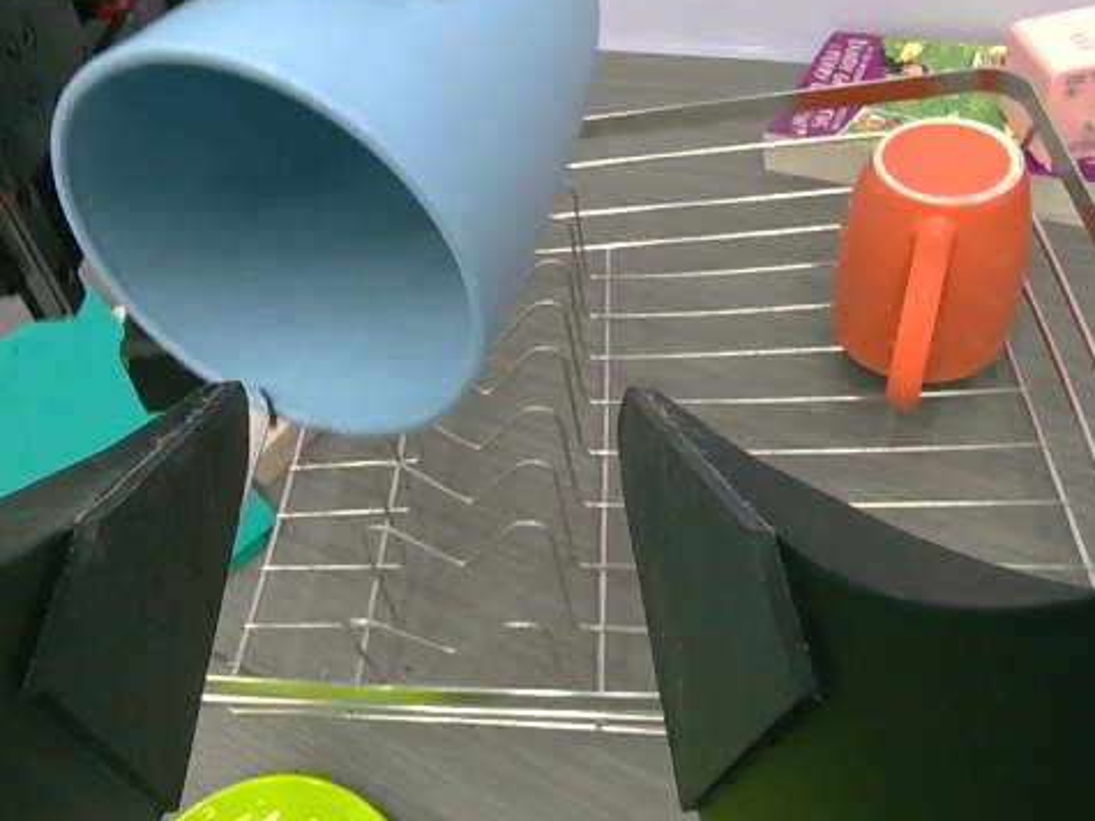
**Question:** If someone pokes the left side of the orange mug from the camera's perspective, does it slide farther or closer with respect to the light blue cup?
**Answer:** Farther.

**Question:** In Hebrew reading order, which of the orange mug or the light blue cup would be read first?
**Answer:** The orange mug.

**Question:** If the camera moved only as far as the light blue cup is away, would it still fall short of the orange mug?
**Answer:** Yes.

